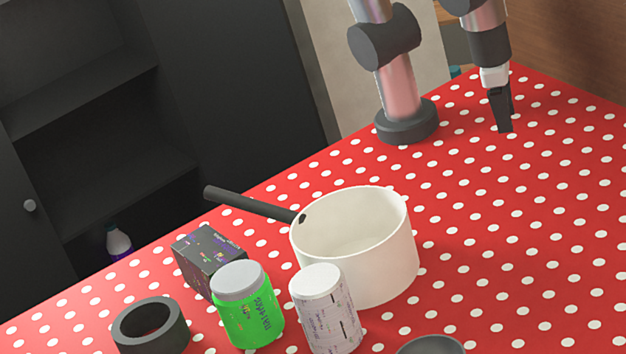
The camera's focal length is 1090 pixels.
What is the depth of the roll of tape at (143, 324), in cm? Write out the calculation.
Real span: about 10.9 cm
Edge pixels: (111, 324), (187, 324)
Apparent span = 187 - 111 = 76 px
Distance = focal length * real span / apparent span = 1090 * 10.9 / 76 = 156.3 cm
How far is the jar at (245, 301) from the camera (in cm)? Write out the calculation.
Real span: about 12.2 cm
Edge pixels: (230, 263), (263, 346)
Apparent span = sqrt((263 - 230)^2 + (346 - 263)^2) = 89 px
Distance = focal length * real span / apparent span = 1090 * 12.2 / 89 = 149.4 cm
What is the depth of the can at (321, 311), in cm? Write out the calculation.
Real span: about 7.2 cm
Edge pixels: (299, 319), (352, 301)
Apparent span = sqrt((352 - 299)^2 + (319 - 301)^2) = 56 px
Distance = focal length * real span / apparent span = 1090 * 7.2 / 56 = 140.1 cm
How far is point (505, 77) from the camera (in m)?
1.528
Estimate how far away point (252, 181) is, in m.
2.703
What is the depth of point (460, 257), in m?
1.542
